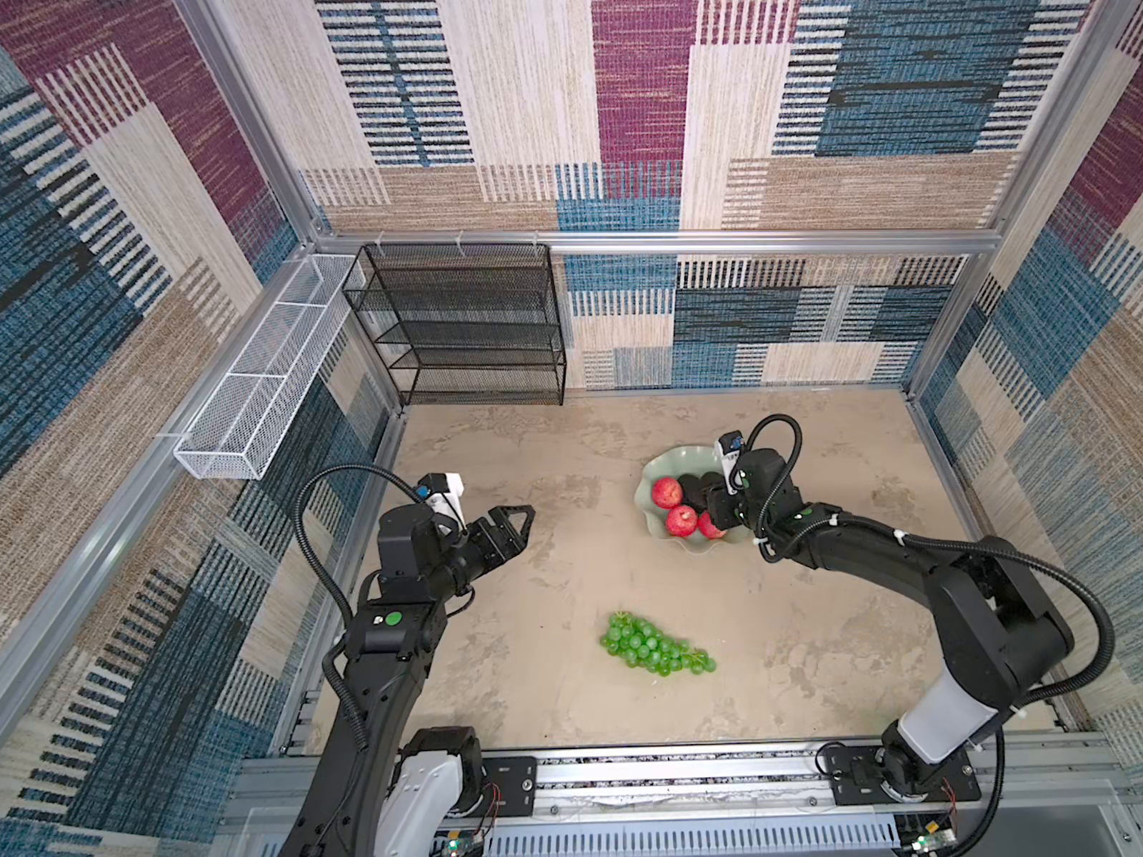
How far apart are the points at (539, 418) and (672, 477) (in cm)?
34.3
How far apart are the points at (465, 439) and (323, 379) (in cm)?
28.6
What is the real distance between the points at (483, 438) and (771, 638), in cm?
69.8
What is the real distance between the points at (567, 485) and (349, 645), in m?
0.58
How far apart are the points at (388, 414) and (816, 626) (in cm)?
101.8
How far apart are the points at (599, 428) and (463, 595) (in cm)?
56.5
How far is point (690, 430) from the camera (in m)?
1.17
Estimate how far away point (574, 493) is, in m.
1.06
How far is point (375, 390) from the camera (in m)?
1.20
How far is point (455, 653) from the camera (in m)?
0.87
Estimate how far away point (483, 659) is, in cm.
86.3
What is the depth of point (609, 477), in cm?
109.4
